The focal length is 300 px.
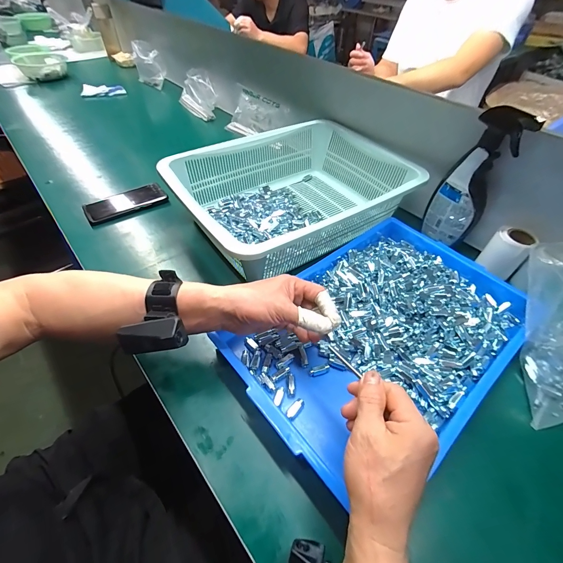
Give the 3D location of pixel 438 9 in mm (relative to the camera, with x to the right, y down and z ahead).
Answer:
(556, -964, 1062)

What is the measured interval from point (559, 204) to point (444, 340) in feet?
1.042

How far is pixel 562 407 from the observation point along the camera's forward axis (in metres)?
0.389

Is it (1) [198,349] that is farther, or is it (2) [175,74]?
(2) [175,74]

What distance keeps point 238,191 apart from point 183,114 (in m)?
0.718

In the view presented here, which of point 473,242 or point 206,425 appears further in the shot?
point 473,242

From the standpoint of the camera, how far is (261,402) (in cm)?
34.1

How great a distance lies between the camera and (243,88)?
856 millimetres

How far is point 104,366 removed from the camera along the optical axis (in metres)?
1.226

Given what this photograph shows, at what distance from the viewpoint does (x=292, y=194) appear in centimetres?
69.0

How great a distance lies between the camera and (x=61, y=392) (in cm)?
116.2

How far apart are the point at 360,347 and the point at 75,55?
1866 mm

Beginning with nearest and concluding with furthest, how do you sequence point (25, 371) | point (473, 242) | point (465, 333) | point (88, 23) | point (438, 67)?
point (465, 333), point (473, 242), point (438, 67), point (25, 371), point (88, 23)

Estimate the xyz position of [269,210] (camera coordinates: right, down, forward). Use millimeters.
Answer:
(-24, -144, 606)

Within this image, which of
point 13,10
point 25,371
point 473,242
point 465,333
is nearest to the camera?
point 465,333

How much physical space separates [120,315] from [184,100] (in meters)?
0.981

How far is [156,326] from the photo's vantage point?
1.035 feet

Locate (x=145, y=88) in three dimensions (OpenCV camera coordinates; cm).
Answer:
(-54.7, -77.4, 120.1)

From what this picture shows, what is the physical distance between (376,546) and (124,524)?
0.372m

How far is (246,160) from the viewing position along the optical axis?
0.649 metres

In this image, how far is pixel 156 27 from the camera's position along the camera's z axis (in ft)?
3.704

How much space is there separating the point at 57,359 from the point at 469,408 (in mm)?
1379

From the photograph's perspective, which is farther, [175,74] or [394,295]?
[175,74]
